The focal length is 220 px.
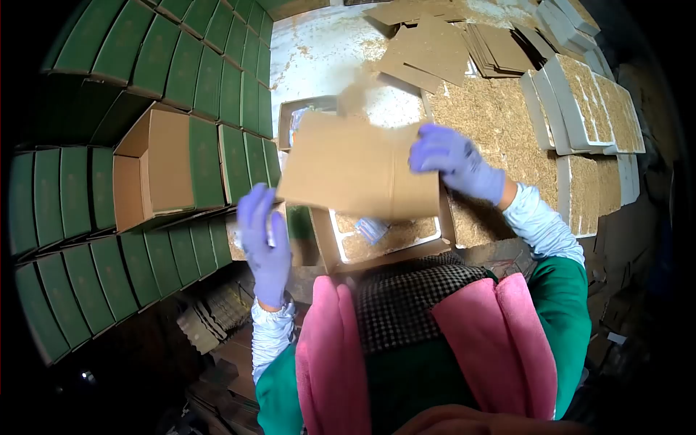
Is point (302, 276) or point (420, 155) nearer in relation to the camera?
point (420, 155)

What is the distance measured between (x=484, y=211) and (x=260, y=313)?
1.904ft

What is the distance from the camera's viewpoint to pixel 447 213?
543mm

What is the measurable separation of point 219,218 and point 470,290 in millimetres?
759

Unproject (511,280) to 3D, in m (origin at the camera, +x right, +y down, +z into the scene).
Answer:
(0.200, 0.086, 0.210)

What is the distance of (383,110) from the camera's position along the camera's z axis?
0.615 m

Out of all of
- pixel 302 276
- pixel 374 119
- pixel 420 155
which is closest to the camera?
pixel 420 155

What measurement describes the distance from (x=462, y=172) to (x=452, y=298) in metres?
0.168

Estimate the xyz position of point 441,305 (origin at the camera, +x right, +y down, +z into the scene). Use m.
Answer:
(0.115, 0.119, 0.243)

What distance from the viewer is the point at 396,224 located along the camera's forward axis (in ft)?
1.630

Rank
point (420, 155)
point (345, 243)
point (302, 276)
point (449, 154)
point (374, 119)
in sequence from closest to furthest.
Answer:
point (449, 154) → point (420, 155) → point (345, 243) → point (374, 119) → point (302, 276)

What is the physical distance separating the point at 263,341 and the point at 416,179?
0.370m

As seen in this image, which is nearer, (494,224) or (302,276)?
(494,224)

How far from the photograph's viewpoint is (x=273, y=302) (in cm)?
30.6

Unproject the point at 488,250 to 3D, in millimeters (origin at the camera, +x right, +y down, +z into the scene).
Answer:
(967, 275, 1313)

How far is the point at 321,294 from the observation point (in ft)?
0.935

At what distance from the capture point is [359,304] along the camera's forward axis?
29.3cm

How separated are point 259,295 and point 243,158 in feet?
1.127

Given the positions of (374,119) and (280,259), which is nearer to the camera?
(280,259)

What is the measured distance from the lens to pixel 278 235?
296 mm

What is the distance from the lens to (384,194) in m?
0.319

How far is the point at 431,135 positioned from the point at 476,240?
370 millimetres

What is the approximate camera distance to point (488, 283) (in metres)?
0.238
